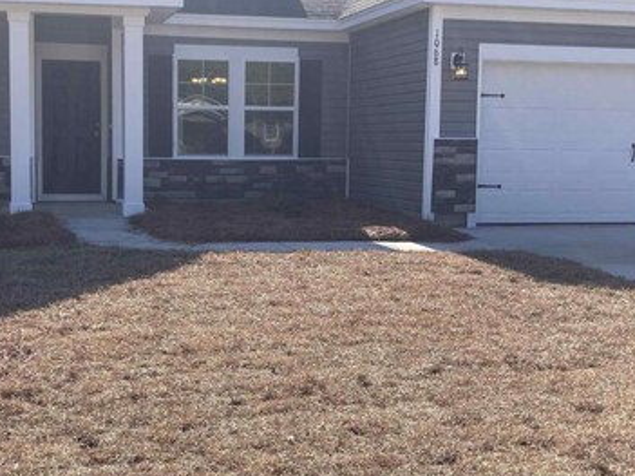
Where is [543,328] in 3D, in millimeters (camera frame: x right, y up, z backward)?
(1505, -604, -6320)

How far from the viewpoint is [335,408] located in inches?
175

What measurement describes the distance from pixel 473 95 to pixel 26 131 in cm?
569

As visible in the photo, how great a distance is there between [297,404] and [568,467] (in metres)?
1.28

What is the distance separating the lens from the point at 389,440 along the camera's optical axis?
4037 millimetres

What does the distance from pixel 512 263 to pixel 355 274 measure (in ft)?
5.68

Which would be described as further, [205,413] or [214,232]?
[214,232]

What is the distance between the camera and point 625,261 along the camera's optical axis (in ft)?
31.3

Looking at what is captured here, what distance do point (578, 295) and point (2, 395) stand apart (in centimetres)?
477

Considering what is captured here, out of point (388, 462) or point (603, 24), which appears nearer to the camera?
point (388, 462)

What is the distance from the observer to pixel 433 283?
777 centimetres

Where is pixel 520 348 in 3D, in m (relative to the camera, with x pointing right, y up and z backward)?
(1.23, -0.67, -5.75)

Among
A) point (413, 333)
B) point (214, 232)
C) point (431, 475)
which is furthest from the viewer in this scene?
point (214, 232)

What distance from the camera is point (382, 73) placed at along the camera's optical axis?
13148mm

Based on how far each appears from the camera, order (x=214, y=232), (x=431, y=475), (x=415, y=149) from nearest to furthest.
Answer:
(x=431, y=475) < (x=214, y=232) < (x=415, y=149)

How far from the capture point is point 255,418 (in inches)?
167

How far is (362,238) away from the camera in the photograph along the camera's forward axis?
10.5 m

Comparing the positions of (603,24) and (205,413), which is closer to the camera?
(205,413)

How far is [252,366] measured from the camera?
5088 mm

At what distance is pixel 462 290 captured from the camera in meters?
7.49

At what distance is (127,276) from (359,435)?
13.1 feet

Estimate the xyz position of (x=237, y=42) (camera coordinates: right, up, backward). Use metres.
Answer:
(-1.23, 3.02, -13.87)

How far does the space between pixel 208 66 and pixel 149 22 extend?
3.79 ft
